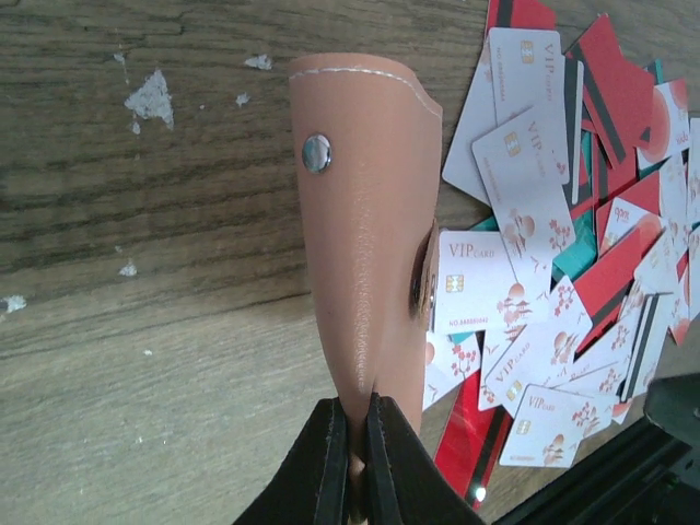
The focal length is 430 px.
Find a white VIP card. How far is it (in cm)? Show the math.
Position in the image: (479, 295)
Edge pixels: (490, 329), (493, 232)
Apparent size = √((493 - 490)² + (329 - 232)²) = 97 px
True size ≈ 5.4 cm
Distance from the camera = focal length × true size / apparent size = 430 × 5.4 / 97 = 23.9 cm
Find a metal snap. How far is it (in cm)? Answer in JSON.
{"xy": [317, 147], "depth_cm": 7.1}
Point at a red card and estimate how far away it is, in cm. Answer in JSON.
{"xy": [470, 447], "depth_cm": 25.1}
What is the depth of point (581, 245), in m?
0.278
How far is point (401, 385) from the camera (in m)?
0.108
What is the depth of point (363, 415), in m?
0.081
